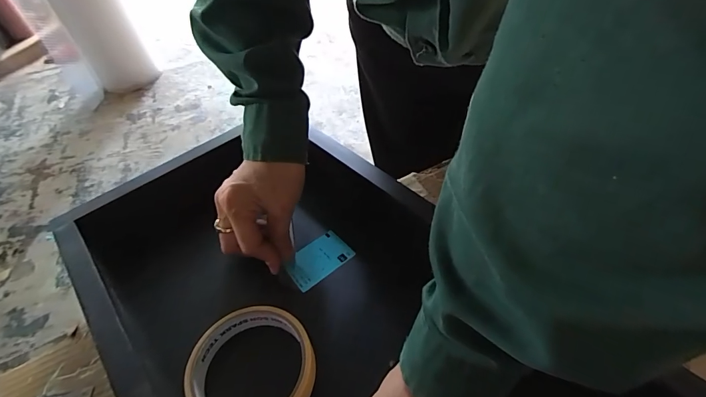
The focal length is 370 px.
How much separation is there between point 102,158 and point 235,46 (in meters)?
1.53

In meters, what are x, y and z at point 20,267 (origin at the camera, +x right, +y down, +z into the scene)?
(-1.017, 0.213, 1.146)

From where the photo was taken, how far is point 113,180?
1418 millimetres

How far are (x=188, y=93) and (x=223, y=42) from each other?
1.73 m

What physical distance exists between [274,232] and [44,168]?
1.65 metres

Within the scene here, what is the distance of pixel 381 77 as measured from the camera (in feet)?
1.71

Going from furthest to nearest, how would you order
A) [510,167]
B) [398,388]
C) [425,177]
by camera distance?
[425,177]
[398,388]
[510,167]

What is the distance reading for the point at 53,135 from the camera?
1653mm

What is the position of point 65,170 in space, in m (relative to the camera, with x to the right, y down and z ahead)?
(-1.128, -0.108, 1.468)

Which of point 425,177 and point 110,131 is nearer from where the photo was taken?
point 425,177

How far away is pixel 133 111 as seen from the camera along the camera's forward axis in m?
1.71

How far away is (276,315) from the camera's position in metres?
0.29

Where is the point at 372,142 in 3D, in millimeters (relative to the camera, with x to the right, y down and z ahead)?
(33, -96, 638)

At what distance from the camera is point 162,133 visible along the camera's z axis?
5.306 ft

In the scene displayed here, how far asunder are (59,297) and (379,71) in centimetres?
113.6

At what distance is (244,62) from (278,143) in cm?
6.7

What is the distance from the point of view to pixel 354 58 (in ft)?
2.07

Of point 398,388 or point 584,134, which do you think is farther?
point 398,388

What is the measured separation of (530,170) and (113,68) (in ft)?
7.02

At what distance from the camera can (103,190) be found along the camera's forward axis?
4.595 feet

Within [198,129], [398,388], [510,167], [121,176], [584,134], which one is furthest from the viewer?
[198,129]

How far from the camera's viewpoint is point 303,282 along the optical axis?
32.9 cm

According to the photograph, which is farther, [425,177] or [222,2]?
[425,177]
